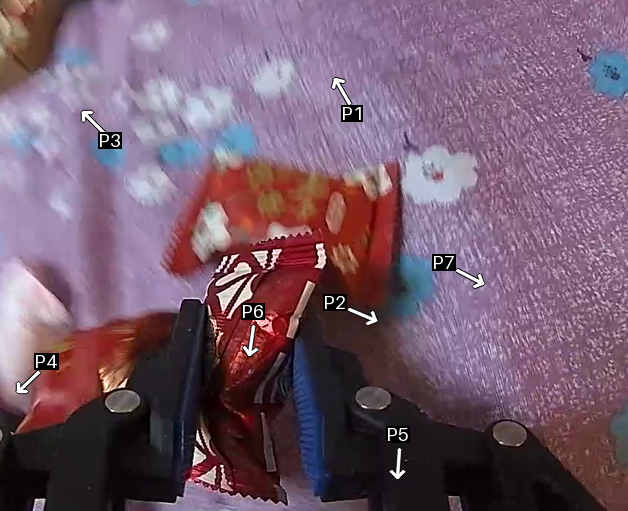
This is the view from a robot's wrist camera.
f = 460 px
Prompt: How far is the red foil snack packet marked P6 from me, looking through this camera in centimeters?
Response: From where the picture was taken, the red foil snack packet marked P6 is about 10.1 centimeters away.

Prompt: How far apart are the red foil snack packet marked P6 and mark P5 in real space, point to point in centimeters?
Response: The 3D distance between the red foil snack packet marked P6 and mark P5 comes to 4.7 centimeters.

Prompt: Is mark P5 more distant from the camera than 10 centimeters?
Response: No.

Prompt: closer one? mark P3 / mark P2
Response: Weighing mark P3 against mark P2 for camera distance, the nearer is mark P2.

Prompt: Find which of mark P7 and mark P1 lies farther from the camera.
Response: Of the two, mark P7 and mark P1, the farther is mark P1.

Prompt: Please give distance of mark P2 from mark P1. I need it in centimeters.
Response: The segment joining mark P2 and mark P1 has a length of 10.6 centimeters.

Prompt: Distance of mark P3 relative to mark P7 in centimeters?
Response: From mark P7 to mark P3 it is 23.4 centimeters.

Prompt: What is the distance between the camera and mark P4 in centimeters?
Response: In this image, the depth of mark P4 is roughly 16.4 centimeters.

